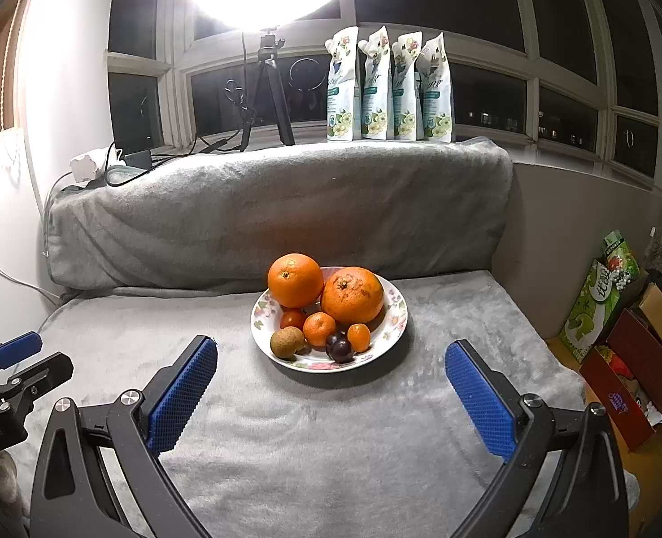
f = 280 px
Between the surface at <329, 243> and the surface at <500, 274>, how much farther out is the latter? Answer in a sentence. The depth of the surface at <500, 274> exceeds that of the surface at <329, 243> by 2.5 inches.
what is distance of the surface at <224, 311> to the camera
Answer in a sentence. Seen from the camera, the surface at <224, 311> lies at a depth of 14.3 inches.
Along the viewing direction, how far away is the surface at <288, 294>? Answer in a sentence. Seen from the camera, the surface at <288, 294> lies at a depth of 11.7 inches.
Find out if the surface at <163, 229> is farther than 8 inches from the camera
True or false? True.
